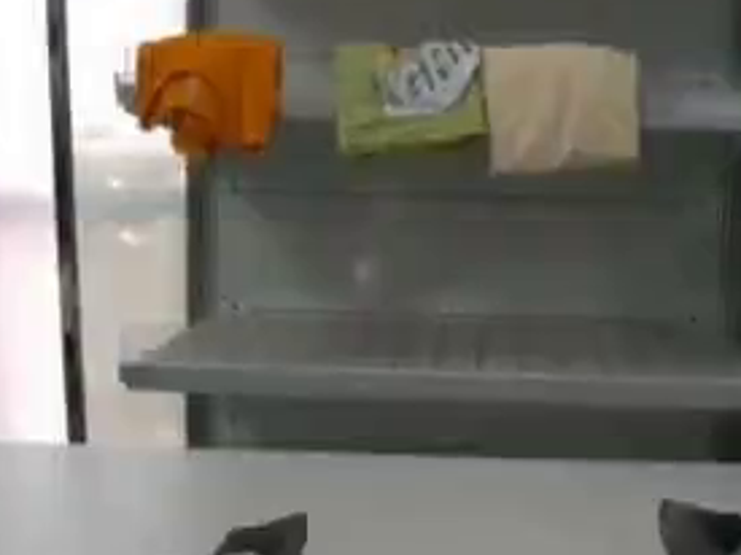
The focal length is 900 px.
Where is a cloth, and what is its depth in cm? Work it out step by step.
Position in the image: (561, 87)
Endpoints: (488, 112), (636, 103)
Size in pixels = √((636 - 488)² + (112 - 103)²) = 148 px
Actual size ≈ 18.7 cm
Depth = focal length · actual size / size in pixels = 900 · 18.7 / 148 = 113.7 cm
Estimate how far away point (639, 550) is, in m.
0.50
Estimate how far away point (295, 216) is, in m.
1.53
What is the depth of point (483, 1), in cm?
148.9
